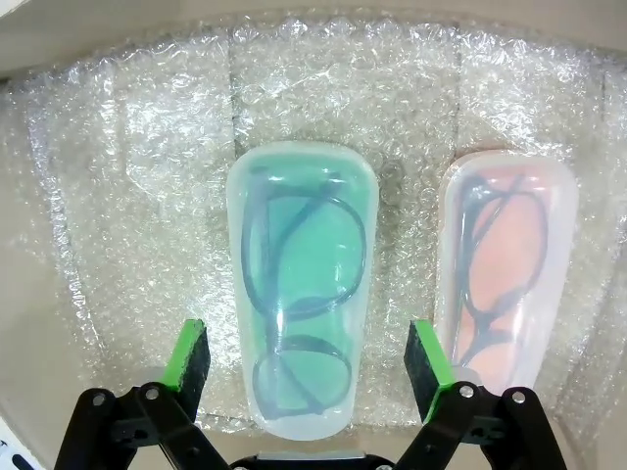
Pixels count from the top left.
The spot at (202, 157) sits 6.1 inches from the camera.
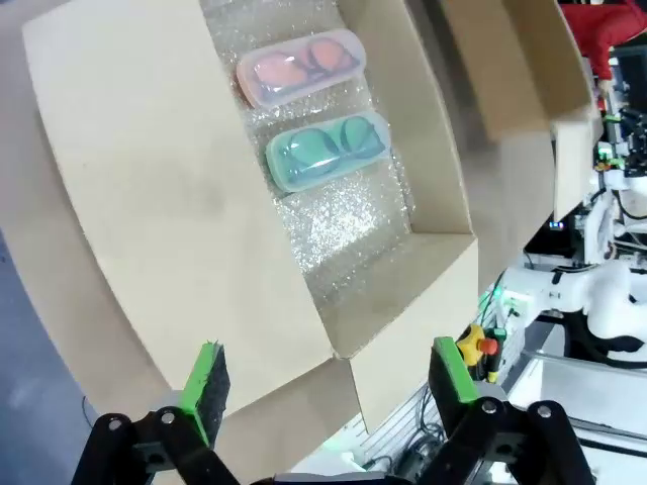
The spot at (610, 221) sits 84.6 inches from the camera.
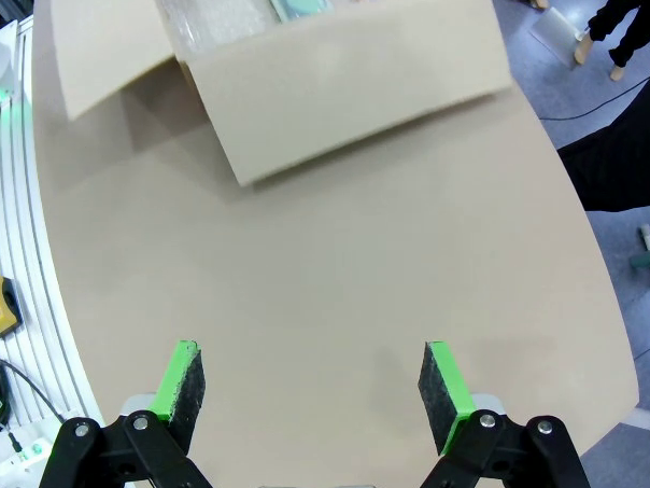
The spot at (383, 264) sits 14.9 inches from the camera.
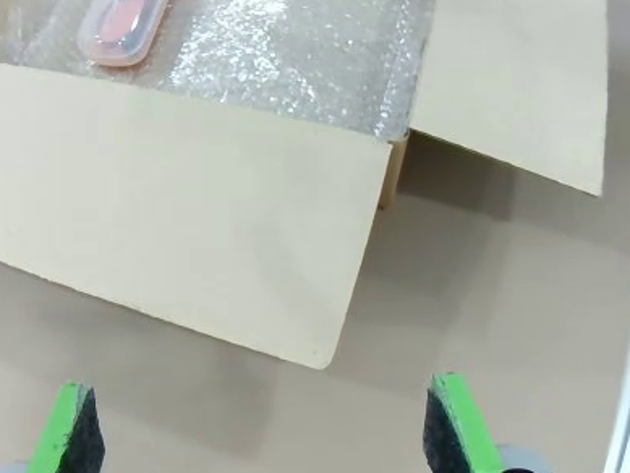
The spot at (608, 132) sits 16.8 inches from the camera.
